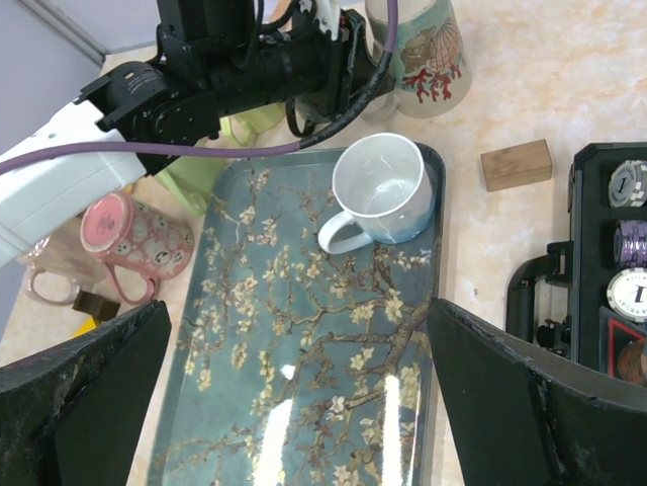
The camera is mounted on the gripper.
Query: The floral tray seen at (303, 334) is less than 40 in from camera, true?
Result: yes
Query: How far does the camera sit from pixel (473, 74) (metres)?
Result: 0.512 m
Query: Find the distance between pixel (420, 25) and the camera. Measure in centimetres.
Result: 40.6 cm
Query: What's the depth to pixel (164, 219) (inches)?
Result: 21.8 in
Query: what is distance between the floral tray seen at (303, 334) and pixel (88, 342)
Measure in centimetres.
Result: 39.3 cm
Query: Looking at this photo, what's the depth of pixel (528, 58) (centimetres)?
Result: 49.1 cm
